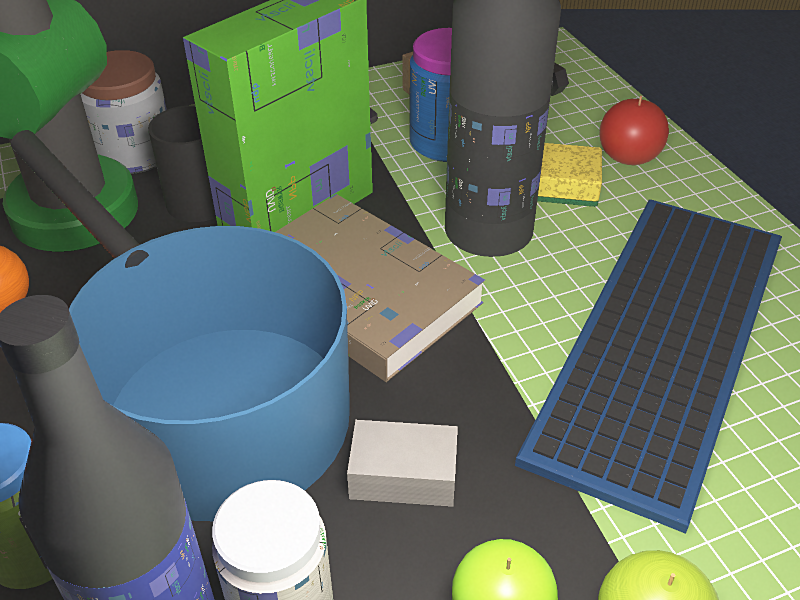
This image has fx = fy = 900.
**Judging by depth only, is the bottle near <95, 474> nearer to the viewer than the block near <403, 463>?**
yep

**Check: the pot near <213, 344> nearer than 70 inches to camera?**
yep

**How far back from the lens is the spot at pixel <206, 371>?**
~29.5 inches

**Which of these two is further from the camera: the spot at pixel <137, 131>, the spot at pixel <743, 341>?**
the spot at pixel <137, 131>

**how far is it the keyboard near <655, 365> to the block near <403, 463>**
~9.2 inches

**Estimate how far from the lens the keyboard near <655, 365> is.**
~28.9 inches

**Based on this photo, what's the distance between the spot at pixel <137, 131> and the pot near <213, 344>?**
~11.1 inches

